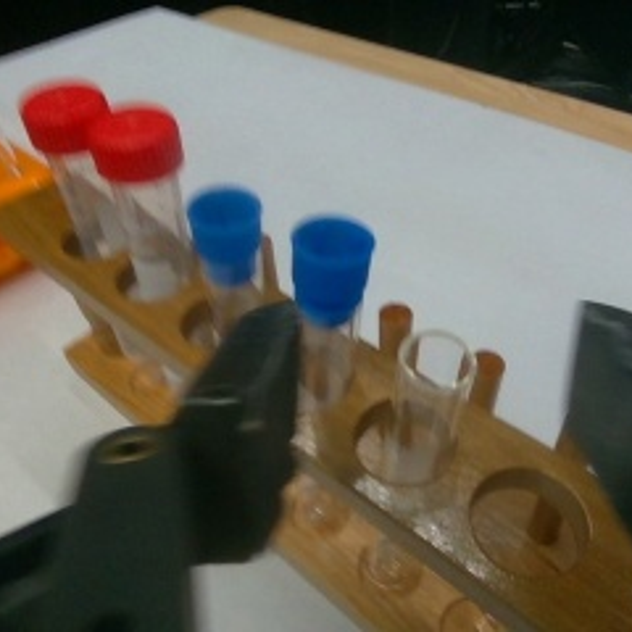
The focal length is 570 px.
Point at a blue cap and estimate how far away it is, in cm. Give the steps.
Location: (335, 240)
Edge pixels: (333, 217), (333, 325)
Apparent size = 325 − 217 = 108 px
Real size ≈ 2.2 cm
Depth = focal length × real size ÷ apparent size = 570 × 2.2 ÷ 108 = 11.6 cm
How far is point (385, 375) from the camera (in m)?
0.14
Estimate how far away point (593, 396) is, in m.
0.09
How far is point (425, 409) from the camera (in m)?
0.11
